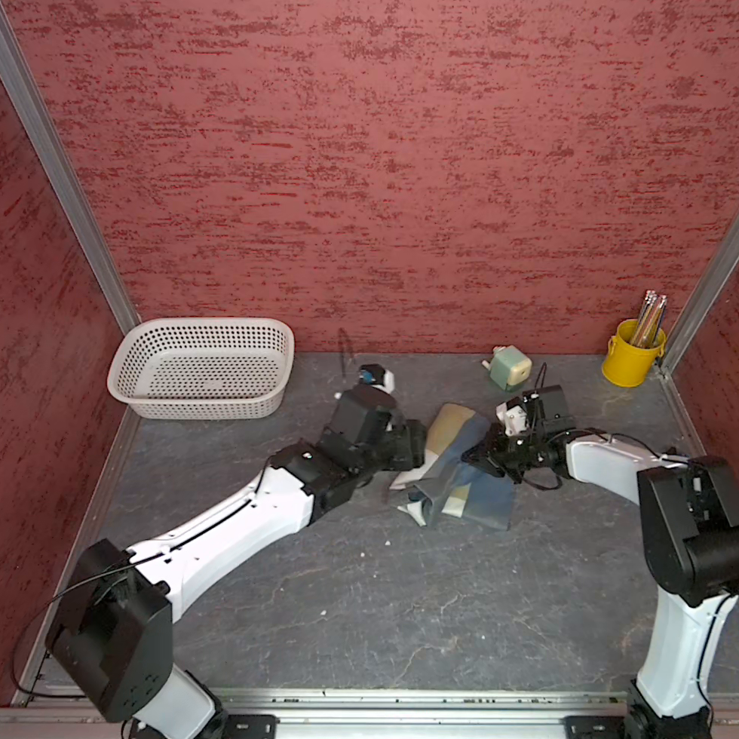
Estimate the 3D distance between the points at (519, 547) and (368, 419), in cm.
47.2
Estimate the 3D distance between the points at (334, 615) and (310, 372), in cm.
53.8
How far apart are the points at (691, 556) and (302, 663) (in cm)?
56.8
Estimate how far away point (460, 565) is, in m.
0.926
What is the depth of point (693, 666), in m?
0.603
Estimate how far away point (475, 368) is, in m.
1.223
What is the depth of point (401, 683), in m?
0.811
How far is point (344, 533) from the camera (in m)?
0.964
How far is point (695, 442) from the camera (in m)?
1.160
